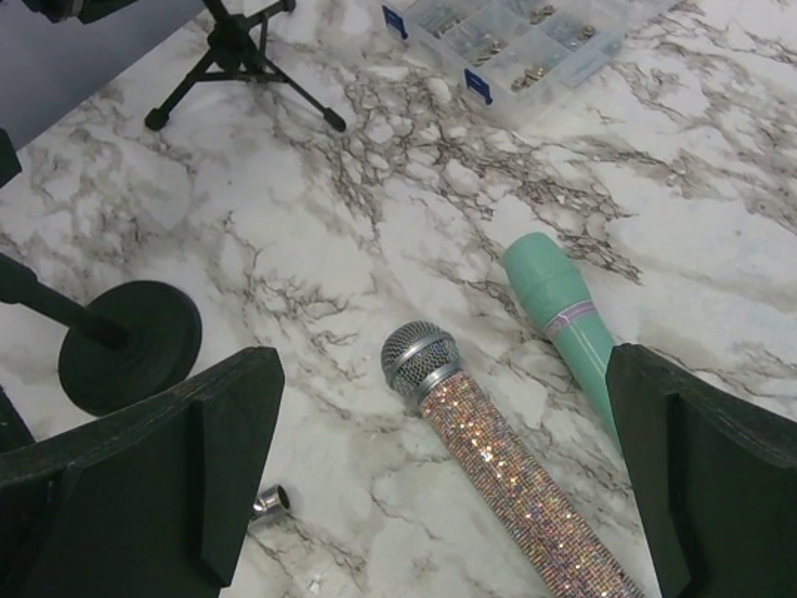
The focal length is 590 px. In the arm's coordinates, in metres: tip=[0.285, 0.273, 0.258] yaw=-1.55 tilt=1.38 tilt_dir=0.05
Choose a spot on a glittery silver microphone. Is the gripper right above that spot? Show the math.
Glittery silver microphone: at (576, 566)
Where the gripper would land: (508, 494)
Gap right in the image ~ 0.034 m
Gap up in the image ~ -0.037 m
Image right, in the arm's axes = (cos(yaw), sin(yaw)) = (cos(-1.55), sin(-1.55)) = (0.021, -1.000)
Image up, in the arm's axes = (-sin(yaw), cos(yaw)) = (1.000, 0.021)
Move = gap right * image right + gap up * image up = 0.034 * (0.021, -1.000) + (-0.037) * (1.000, 0.021) = (-0.036, -0.035) m
Target = tip + move = (0.285, 0.273) + (-0.036, -0.035) = (0.249, 0.238) m
Length of the move = sqrt((-0.036)**2 + (-0.035)**2) = 0.050 m
Lined up (within 0.02 m)? 0.050 >= 0.02, so no
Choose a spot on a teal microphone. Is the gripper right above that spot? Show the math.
Teal microphone: at (546, 281)
Where the gripper would land: (508, 494)
Gap right in the image ~ 0.031 m
Gap up in the image ~ 0.128 m
Image right, in the arm's axes = (cos(yaw), sin(yaw)) = (cos(-1.55), sin(-1.55)) = (0.021, -1.000)
Image up, in the arm's axes = (-sin(yaw), cos(yaw)) = (1.000, 0.021)
Move = gap right * image right + gap up * image up = 0.031 * (0.021, -1.000) + 0.128 * (1.000, 0.021) = (0.129, -0.028) m
Target = tip + move = (0.285, 0.273) + (0.129, -0.028) = (0.414, 0.245) m
Length of the move = sqrt(0.129**2 + (-0.028)**2) = 0.132 m
Lined up (within 0.02 m)? 0.132 >= 0.02, so no
